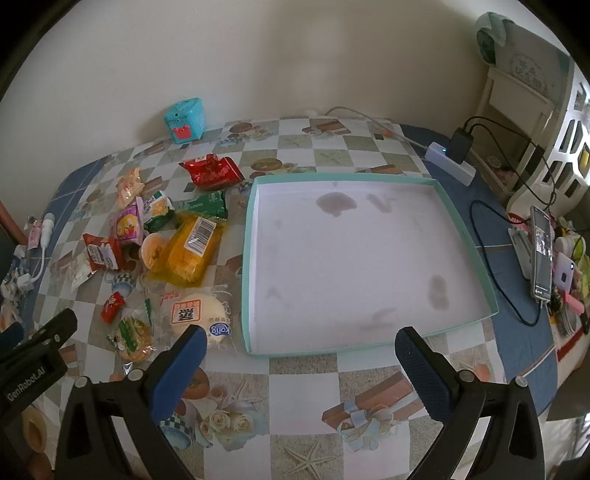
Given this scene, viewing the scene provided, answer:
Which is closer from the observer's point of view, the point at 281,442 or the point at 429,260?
the point at 281,442

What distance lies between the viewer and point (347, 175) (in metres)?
0.308

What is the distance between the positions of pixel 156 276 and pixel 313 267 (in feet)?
0.642

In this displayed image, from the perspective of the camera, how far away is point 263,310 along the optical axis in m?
0.232

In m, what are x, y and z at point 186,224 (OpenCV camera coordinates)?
(-0.131, -0.042, 0.239)

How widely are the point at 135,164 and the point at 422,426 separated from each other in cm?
69.6

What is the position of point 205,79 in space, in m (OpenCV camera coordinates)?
(-0.215, -0.414, 0.365)

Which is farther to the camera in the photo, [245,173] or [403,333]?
[245,173]

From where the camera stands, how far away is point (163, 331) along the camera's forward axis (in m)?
0.218

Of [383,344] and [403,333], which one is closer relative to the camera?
[403,333]

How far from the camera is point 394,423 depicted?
164mm

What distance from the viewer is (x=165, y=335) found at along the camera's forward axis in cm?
21.5

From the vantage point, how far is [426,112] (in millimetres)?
441

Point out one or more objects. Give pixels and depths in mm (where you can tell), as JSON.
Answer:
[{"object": "white cut-out shelf", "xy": [568, 148]}, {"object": "table", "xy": [302, 391], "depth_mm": 190}, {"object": "power strip", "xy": [452, 162], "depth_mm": 353}, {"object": "bare teal tray", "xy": [464, 236], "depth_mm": 260}, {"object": "charging phone", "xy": [541, 254]}]

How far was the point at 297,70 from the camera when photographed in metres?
0.374

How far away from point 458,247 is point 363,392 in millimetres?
236

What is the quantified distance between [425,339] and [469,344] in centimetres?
6.9

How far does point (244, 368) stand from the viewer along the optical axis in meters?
0.202
